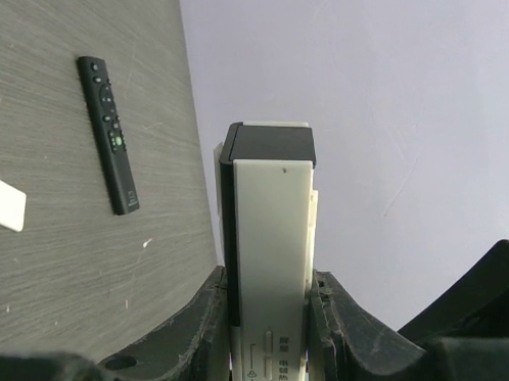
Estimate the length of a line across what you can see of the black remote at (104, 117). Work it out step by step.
True size: about 15.0 cm
Endpoints: (90, 58), (127, 213)
Size in the image = sqrt((127 - 90)^2 + (213 - 58)^2) = 159 px
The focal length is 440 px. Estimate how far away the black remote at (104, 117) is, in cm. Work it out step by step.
Depth = focal length * true size / size in the image = 440 * 15.0 / 159 = 41.5 cm
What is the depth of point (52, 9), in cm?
37.9
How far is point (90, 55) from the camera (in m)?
0.43
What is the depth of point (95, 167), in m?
0.41
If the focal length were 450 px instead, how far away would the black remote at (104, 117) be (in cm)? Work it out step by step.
Depth = focal length * true size / size in the image = 450 * 15.0 / 159 = 42.5 cm
